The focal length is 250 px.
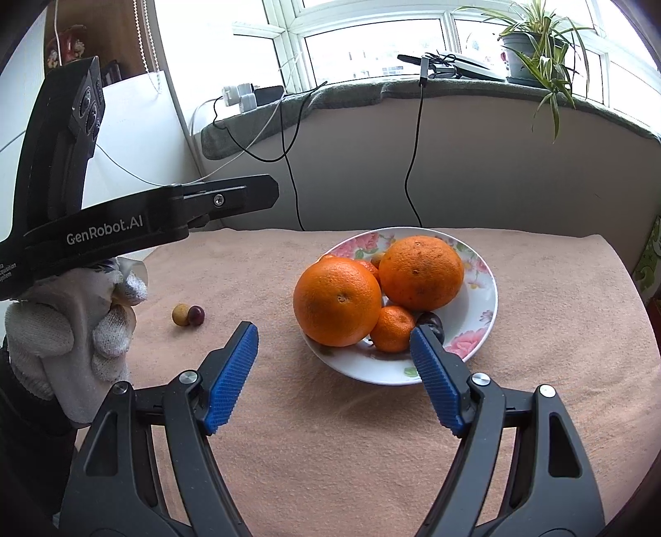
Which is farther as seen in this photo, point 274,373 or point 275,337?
point 275,337

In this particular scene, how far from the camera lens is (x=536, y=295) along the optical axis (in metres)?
0.196

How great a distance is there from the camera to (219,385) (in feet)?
0.232

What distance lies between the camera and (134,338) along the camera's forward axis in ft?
0.881

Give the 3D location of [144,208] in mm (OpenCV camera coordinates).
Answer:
(-64, -18, 68)

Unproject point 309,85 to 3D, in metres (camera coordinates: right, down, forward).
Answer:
(-0.106, -0.834, 1.002)

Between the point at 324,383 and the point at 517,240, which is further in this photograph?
the point at 517,240

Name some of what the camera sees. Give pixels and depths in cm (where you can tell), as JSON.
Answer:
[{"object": "loose yellow fruit", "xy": [180, 314], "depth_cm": 26.7}, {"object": "dark plum", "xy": [432, 320]}, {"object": "floral bowl", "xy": [483, 298], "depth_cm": 18.6}]

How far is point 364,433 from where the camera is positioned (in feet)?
0.487

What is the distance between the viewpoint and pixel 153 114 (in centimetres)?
39.4

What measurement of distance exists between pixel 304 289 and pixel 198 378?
0.326 ft

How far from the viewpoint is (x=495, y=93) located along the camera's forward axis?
0.273 metres

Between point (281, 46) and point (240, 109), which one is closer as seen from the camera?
point (240, 109)

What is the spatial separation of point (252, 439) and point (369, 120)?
1.465ft

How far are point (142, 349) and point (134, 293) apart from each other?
219mm

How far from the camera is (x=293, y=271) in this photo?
1.021 ft

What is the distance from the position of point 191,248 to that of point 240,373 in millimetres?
412

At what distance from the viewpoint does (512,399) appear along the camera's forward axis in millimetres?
61
